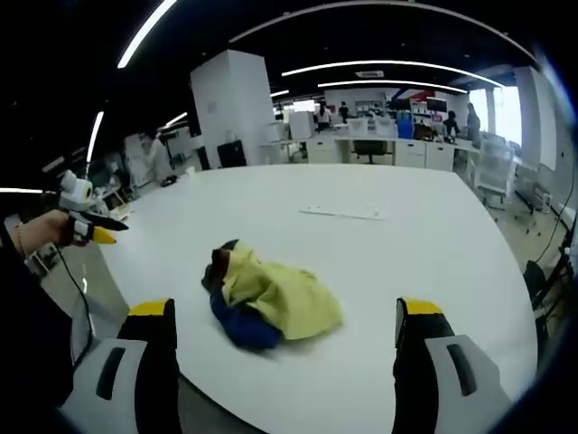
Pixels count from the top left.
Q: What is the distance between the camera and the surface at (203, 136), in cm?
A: 314.2
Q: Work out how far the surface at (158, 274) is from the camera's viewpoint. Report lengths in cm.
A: 46.1
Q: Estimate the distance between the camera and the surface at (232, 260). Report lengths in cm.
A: 33.9
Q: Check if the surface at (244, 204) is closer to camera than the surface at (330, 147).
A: Yes.
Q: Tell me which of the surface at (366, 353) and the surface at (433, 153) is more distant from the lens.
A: surface at (433, 153)
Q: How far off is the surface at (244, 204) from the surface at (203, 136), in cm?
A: 309.4
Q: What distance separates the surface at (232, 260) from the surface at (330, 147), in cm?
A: 232.1
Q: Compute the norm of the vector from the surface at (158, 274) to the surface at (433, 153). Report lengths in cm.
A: 261.6
